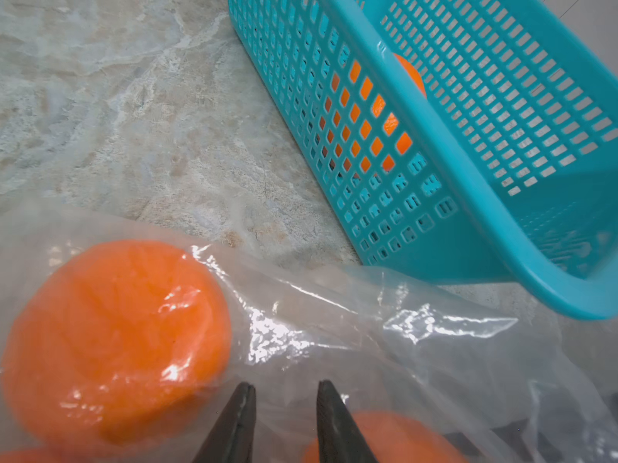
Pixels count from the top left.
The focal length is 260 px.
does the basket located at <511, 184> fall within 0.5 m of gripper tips yes
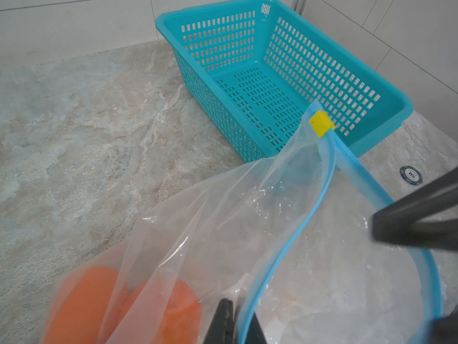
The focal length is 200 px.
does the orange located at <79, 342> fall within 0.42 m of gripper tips yes
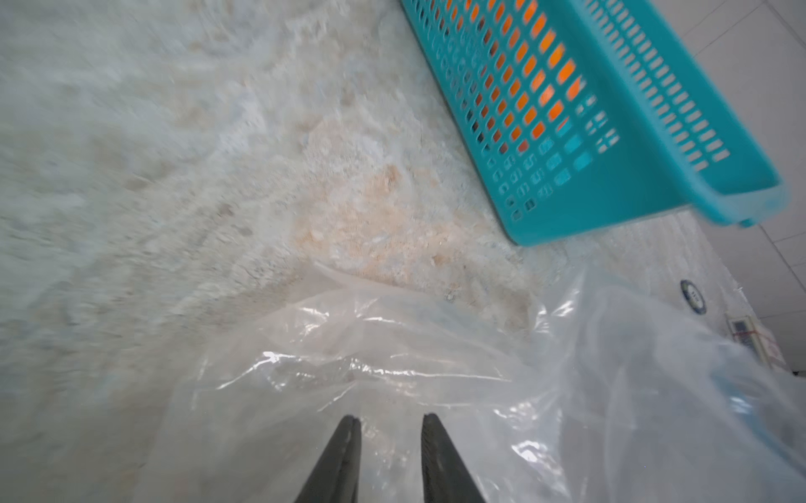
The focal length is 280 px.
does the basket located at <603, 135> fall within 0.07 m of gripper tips no
